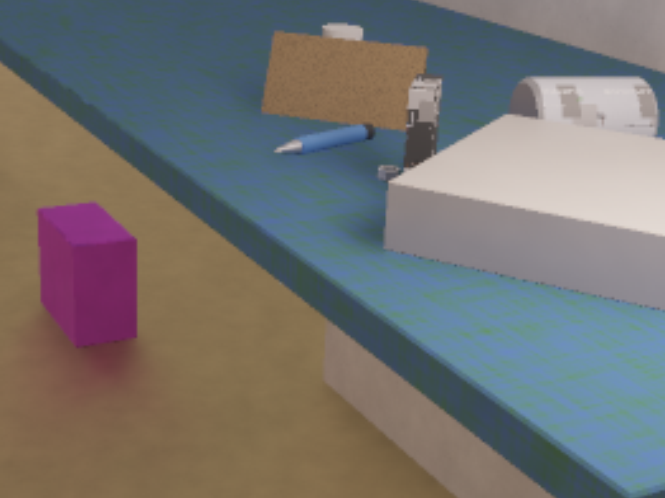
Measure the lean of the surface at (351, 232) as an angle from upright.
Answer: 90°
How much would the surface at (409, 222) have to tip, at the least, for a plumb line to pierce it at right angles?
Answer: 90°
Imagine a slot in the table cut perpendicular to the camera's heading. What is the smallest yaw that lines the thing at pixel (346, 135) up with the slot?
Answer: 45°
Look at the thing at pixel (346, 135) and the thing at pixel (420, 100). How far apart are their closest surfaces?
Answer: 8.8 centimeters
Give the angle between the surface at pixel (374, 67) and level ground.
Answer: 67°
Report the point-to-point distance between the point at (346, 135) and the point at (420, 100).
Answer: 15.8 centimeters
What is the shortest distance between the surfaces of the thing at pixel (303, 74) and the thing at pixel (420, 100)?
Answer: 14.0 centimeters
